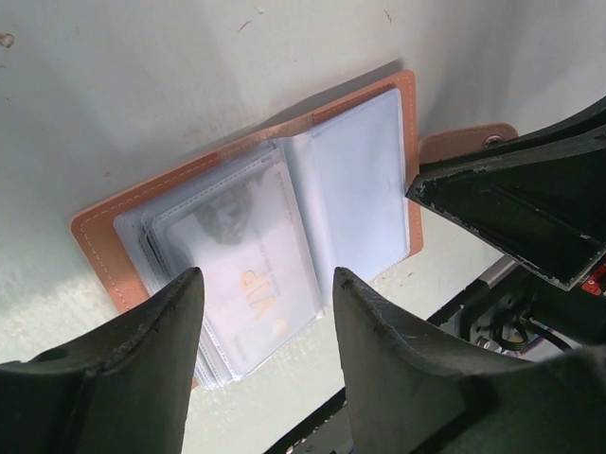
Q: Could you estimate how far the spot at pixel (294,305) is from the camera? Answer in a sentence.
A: Measured from the camera, the spot at pixel (294,305) is 7.6 inches away.
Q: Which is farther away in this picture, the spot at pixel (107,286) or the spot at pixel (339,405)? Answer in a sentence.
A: Of the spot at pixel (107,286) and the spot at pixel (339,405), the more remote from the camera is the spot at pixel (339,405).
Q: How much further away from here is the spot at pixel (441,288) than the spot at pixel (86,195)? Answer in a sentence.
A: The depth gap between the spot at pixel (86,195) and the farther spot at pixel (441,288) is 6.6 inches.
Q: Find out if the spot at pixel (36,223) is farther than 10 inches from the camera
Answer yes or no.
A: no
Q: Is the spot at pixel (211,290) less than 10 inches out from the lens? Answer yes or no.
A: yes
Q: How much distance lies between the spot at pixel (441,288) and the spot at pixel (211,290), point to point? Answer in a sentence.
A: The distance of the spot at pixel (441,288) from the spot at pixel (211,290) is about 7.8 inches.
